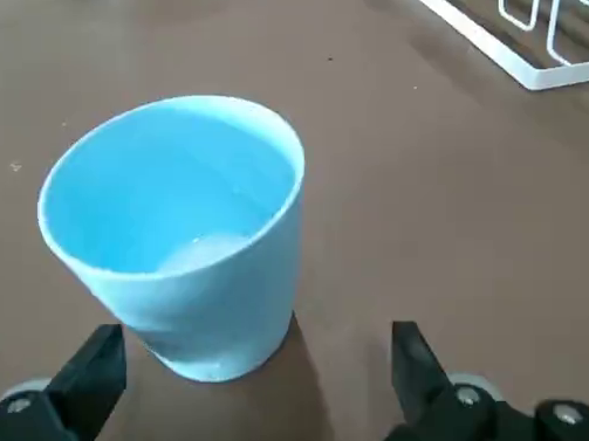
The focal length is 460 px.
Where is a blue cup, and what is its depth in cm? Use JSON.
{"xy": [170, 208], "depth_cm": 17.7}
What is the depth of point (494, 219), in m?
0.216
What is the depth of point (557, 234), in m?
0.206
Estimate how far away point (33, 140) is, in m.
0.294
